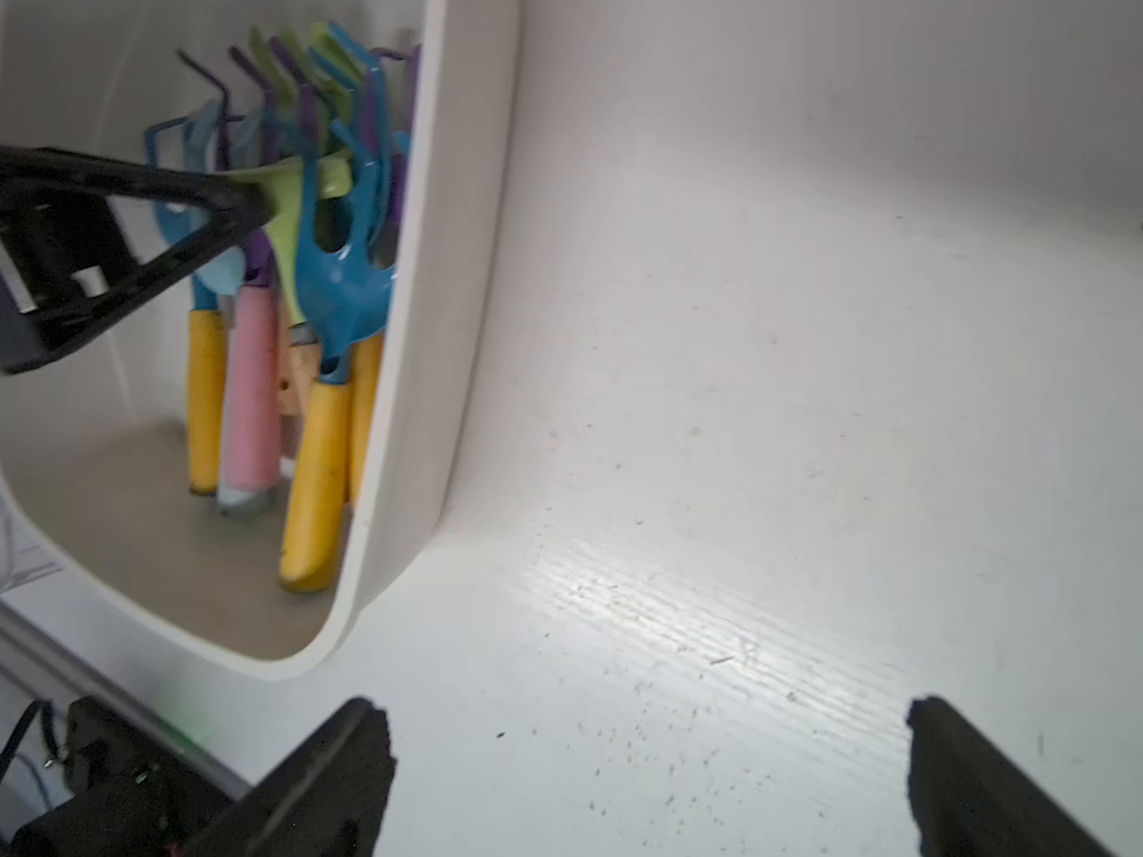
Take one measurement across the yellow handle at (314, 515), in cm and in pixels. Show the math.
Physical span ~ 9.4 cm
Opposite edges: (305, 591), (331, 385)
Apparent span = sqrt((331 - 305)**2 + (591 - 385)**2) = 208 px
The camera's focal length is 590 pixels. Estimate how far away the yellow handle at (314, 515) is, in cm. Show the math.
Distance from the camera = focal length * physical span / apparent span = 590 * 9.4 / 208 = 26.7 cm
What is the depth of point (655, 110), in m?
0.25
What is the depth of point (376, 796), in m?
0.09
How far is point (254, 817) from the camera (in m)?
0.07
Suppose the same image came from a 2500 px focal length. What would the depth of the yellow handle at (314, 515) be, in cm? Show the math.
Distance from the camera = focal length * physical span / apparent span = 2500 * 9.4 / 208 = 113.0 cm
